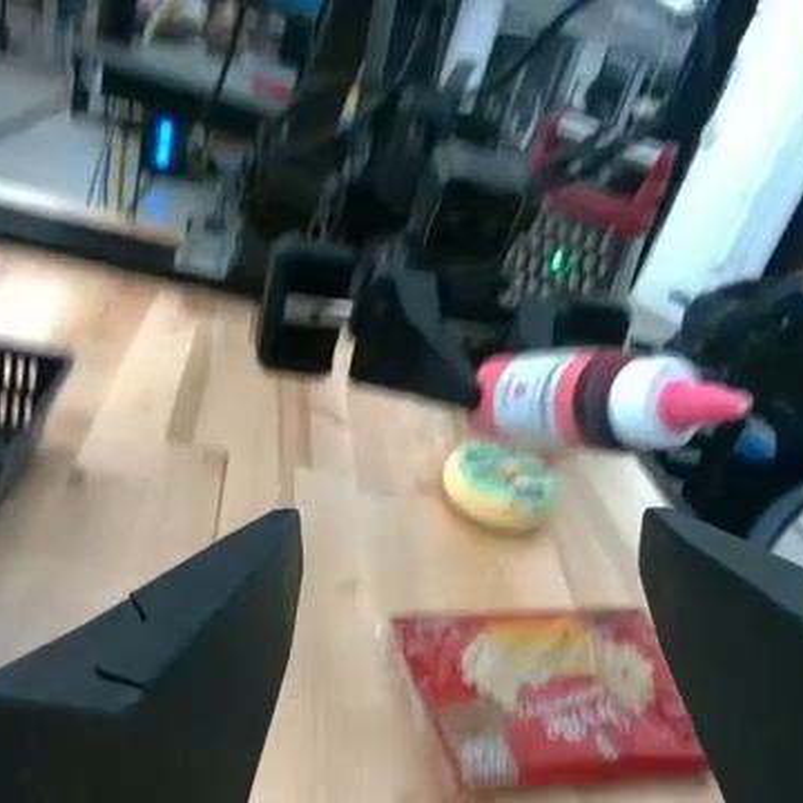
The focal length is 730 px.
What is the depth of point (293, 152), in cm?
63.3
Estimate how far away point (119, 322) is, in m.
0.60
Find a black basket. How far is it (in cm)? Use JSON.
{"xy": [1, 378], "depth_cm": 41.5}
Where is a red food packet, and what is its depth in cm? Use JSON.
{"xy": [547, 692], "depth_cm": 35.1}
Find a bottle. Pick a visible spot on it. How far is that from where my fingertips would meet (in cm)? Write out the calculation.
Where the fingertips would meet: at (479, 535), depth ≈ 11.0 cm
Bottle: at (592, 398), depth ≈ 22.8 cm
Ahead = object depth - fingertip depth = 22.8 - 11.0 = 11.8 cm
Right of the fingertips ≈ 4.7 cm
Down from the fingertips ≈ -2.3 cm
Distance = √(ahead² + right² + down²) = √(11.8² + 4.7² + (-2.3)²) = 12.9 cm
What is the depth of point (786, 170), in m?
3.62
